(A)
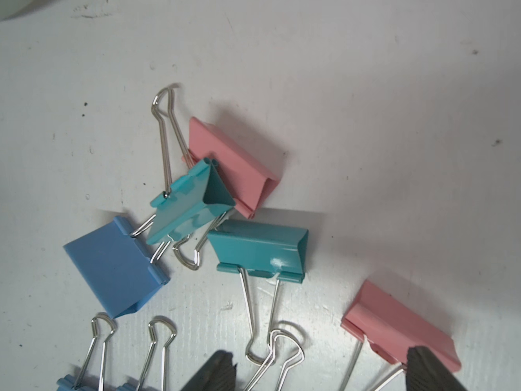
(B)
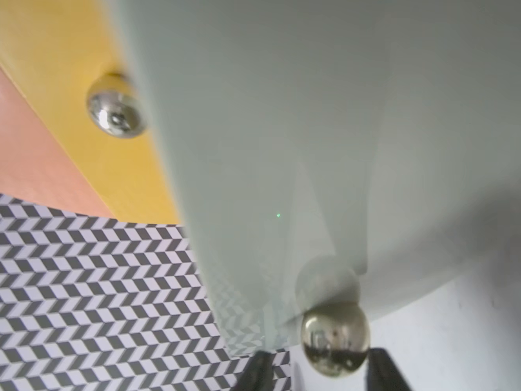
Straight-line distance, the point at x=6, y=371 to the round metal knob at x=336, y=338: 683 mm.
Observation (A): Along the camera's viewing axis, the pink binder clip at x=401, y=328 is 110 mm out.
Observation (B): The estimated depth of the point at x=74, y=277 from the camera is 552 mm.
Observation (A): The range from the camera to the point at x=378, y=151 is 121 mm.
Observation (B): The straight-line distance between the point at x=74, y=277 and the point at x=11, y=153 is 493 mm.
